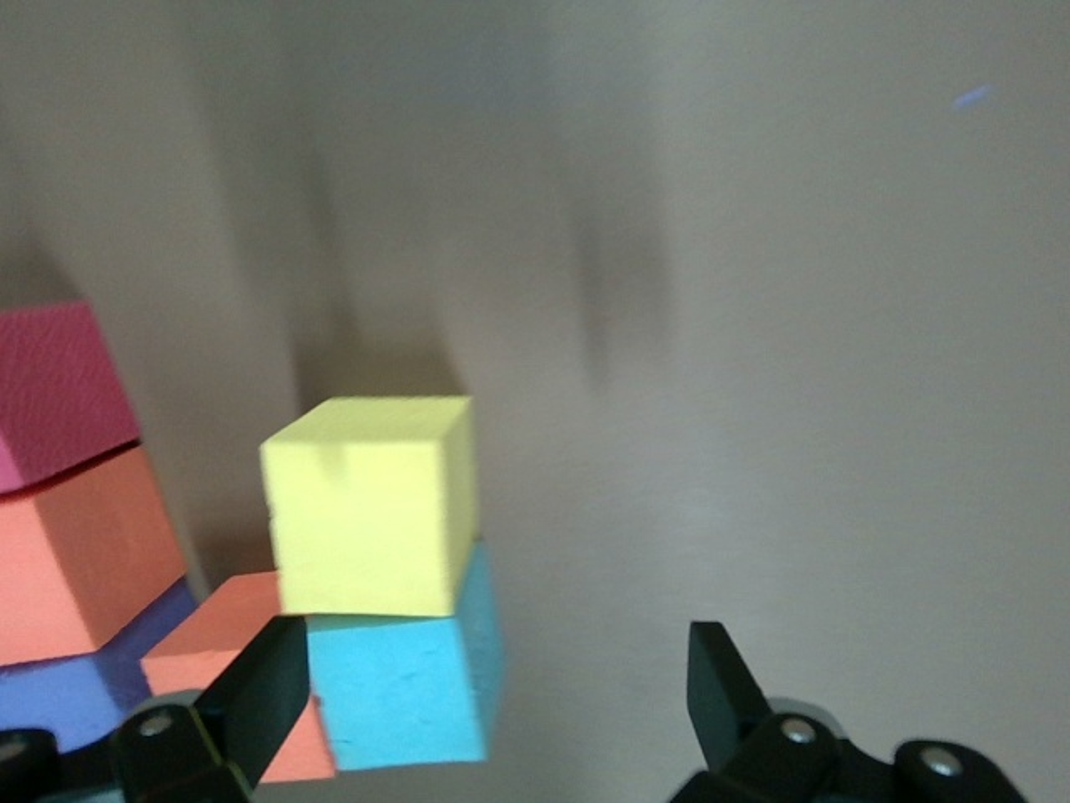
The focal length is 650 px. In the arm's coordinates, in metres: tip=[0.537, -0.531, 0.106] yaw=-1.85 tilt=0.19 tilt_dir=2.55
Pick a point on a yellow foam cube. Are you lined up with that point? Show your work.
Yellow foam cube: at (370, 477)
Where the gripper would land: (530, 487)
Error right in the picture ~ -0.047 m
Error up in the picture ~ 0.028 m
Picture right, in the arm's axes = (cos(yaw), sin(yaw)) = (cos(-1.85), sin(-1.85)) = (-0.276, -0.961)
Picture up, in the arm's axes = (-sin(yaw), cos(yaw)) = (0.961, -0.276)
Move = error right * picture right + error up * picture up = -0.047 * (-0.276, -0.961) + 0.028 * (0.961, -0.276) = (0.040, 0.037) m
New position = tip + move = (0.537, -0.531) + (0.040, 0.037) = (0.577, -0.494) m
Length of the move = sqrt(0.040**2 + 0.037**2) = 0.054 m
Lined up (within 0.02 m)? 0.054 >= 0.02, so no
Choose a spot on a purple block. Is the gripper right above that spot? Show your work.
Purple block: at (76, 698)
Where the gripper would land: (530, 487)
Error right in the picture ~ -0.167 m
Error up in the picture ~ -0.063 m
Picture right, in the arm's axes = (cos(yaw), sin(yaw)) = (cos(-1.85), sin(-1.85)) = (-0.276, -0.961)
Picture up, in the arm's axes = (-sin(yaw), cos(yaw)) = (0.961, -0.276)
Move = error right * picture right + error up * picture up = -0.167 * (-0.276, -0.961) + (-0.063) * (0.961, -0.276) = (-0.014, 0.178) m
New position = tip + move = (0.537, -0.531) + (-0.014, 0.178) = (0.523, -0.353) m
Length of the move = sqrt((-0.014)**2 + 0.178**2) = 0.179 m
Lined up (within 0.02 m)? 0.179 >= 0.02, so no
